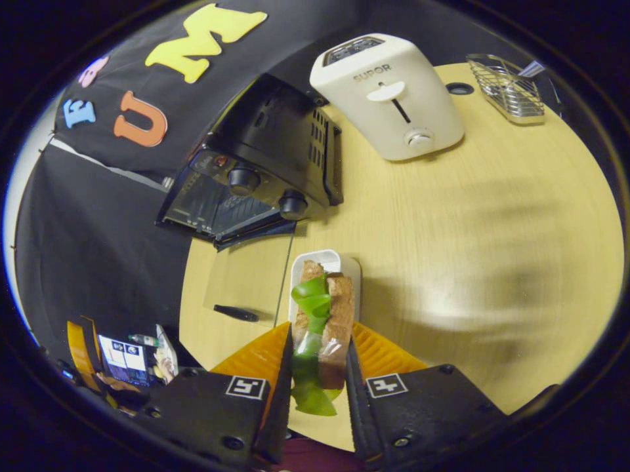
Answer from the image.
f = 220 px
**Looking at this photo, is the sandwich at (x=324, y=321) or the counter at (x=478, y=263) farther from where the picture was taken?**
the counter

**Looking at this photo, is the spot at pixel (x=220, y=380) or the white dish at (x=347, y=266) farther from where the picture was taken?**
the white dish at (x=347, y=266)

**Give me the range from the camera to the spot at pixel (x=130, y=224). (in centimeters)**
85.0 centimeters

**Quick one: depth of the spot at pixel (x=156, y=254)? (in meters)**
1.006 meters

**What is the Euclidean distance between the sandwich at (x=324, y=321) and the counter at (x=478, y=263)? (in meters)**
0.155 meters

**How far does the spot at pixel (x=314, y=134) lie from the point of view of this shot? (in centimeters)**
27.5 centimeters

